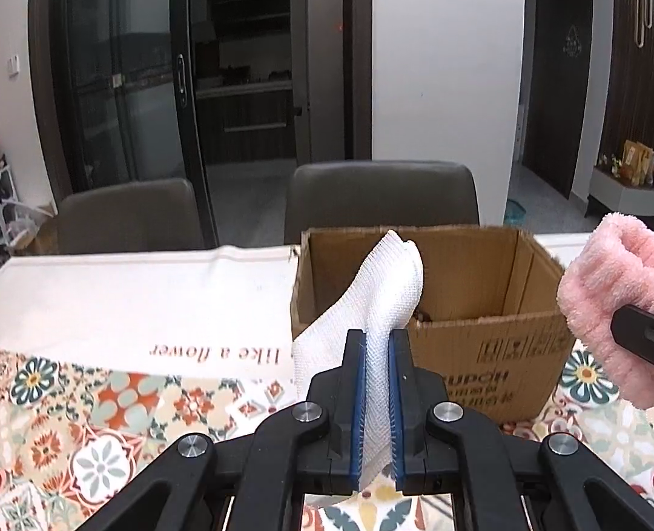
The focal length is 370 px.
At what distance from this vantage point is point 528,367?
10.28 inches

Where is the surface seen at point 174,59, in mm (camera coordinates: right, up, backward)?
(-635, 797, -1233)

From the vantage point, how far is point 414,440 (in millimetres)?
70

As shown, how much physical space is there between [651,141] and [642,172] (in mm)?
516

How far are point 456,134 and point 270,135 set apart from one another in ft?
7.222

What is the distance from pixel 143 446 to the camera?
32.2cm

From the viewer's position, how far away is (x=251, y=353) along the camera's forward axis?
43.6cm

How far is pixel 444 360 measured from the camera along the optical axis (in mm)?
256

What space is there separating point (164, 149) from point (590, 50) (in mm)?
2815

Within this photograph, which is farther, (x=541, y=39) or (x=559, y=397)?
(x=541, y=39)

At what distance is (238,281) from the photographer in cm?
56.7

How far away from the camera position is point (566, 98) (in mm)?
2313

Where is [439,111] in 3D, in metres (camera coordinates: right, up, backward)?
(0.408, 0.572, -1.249)

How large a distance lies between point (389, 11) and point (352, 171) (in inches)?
32.00

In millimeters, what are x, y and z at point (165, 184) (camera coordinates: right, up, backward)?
(-320, 151, -669)

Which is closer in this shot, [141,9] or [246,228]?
[141,9]

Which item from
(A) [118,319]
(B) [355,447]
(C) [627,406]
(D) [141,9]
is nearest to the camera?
(B) [355,447]

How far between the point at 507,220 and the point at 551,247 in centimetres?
123.0

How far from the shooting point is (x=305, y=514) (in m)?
0.263

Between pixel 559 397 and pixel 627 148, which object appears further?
pixel 627 148

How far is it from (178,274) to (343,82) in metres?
1.079

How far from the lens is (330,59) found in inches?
51.77

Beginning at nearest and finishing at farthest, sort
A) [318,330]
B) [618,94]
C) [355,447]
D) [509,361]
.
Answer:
[355,447], [318,330], [509,361], [618,94]
